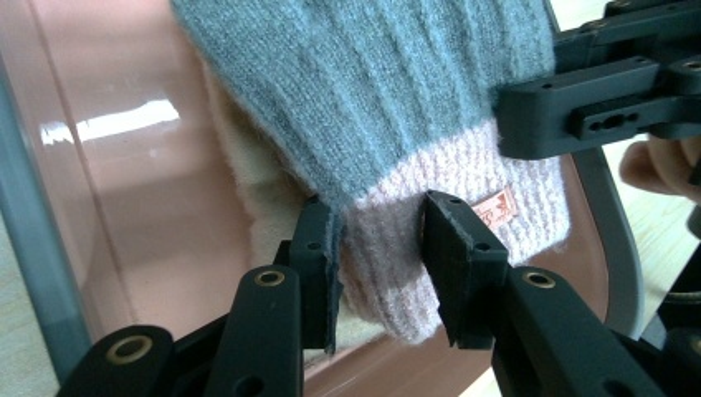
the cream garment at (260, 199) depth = 16.4 centimetres
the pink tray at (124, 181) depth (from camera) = 13.8 centimetres
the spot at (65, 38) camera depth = 13.5 centimetres
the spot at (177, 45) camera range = 15.7 centimetres
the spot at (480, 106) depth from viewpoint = 12.0 centimetres
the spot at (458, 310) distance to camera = 7.3 centimetres
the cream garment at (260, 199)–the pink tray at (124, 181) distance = 5.3 centimetres
